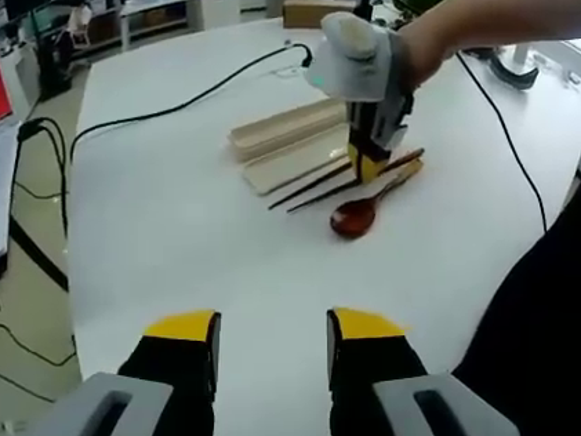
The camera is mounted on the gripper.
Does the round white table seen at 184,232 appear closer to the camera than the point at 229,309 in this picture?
no
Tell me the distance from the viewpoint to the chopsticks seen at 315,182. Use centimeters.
about 35.7 cm
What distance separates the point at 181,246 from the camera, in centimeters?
about 29.5 cm
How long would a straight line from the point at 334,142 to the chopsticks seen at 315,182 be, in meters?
about 0.088 m
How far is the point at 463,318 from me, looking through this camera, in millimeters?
about 235 mm
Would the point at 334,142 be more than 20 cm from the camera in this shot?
yes
